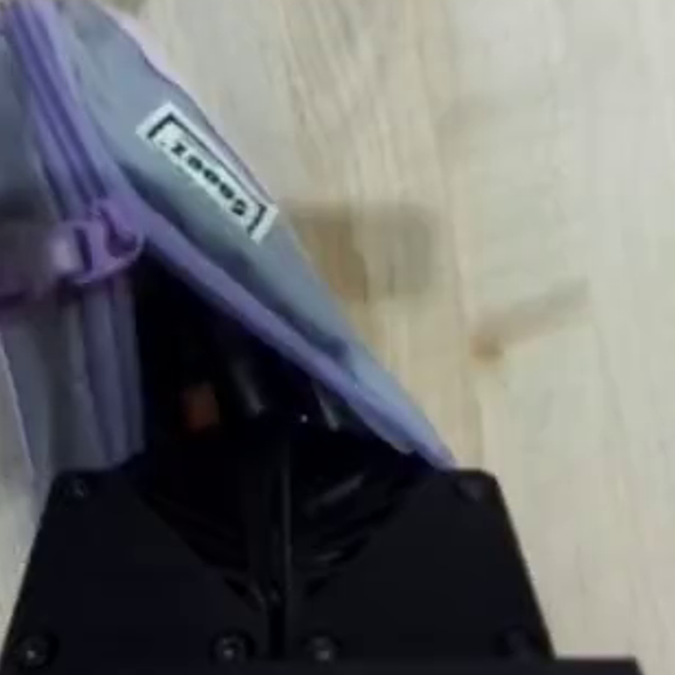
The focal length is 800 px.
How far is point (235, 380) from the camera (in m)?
0.186
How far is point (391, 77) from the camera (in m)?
0.254
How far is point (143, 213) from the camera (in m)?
0.179
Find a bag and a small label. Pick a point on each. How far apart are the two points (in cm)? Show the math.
Bag: at (86, 174), depth ≈ 18.0 cm
Small label: at (167, 130), depth ≈ 18.3 cm
Offset in the image plane ≈ 2.1 cm
Depth offset = 18.3 − 18.0 = 0.3 cm
Total distance = √(offset in the image plane² + depth offset²) = √(2.1² + 0.3²) = 2.1 cm
